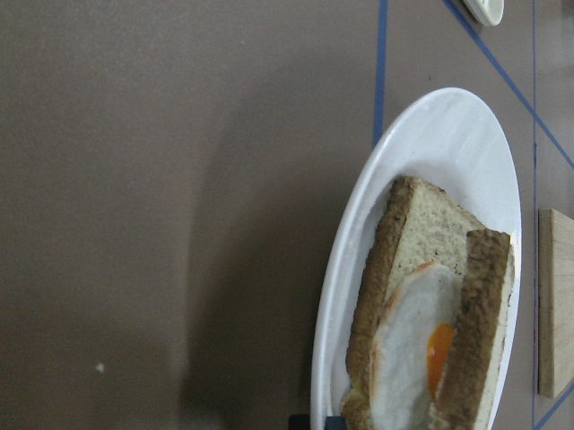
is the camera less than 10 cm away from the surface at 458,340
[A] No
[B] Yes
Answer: [A] No
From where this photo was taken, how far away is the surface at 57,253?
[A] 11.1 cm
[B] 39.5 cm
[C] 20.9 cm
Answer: [A] 11.1 cm
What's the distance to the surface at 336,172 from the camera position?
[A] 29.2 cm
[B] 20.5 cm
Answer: [B] 20.5 cm
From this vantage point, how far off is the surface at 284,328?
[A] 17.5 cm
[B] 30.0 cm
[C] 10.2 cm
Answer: [A] 17.5 cm
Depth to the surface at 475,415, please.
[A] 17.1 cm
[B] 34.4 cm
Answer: [A] 17.1 cm
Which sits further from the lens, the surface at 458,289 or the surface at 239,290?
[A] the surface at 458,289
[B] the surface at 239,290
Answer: [A] the surface at 458,289
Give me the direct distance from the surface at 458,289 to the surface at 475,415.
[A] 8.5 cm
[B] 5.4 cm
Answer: [B] 5.4 cm
